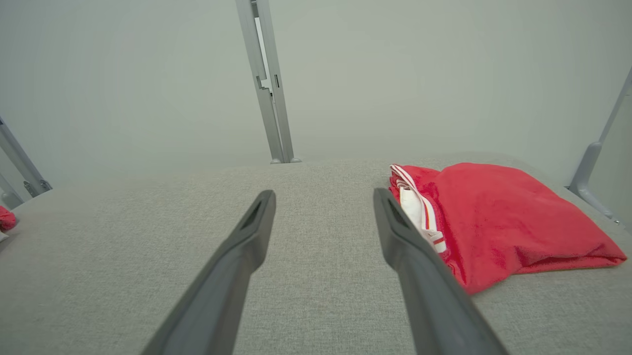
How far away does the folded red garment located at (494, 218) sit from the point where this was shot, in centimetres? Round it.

Maybe 27 cm.

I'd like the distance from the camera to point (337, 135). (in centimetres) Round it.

The camera is 77 cm from point (337, 135).

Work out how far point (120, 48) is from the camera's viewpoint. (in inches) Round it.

It's roughly 27 in from the lens.

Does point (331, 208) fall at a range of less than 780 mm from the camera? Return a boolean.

True

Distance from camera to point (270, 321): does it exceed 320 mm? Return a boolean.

False

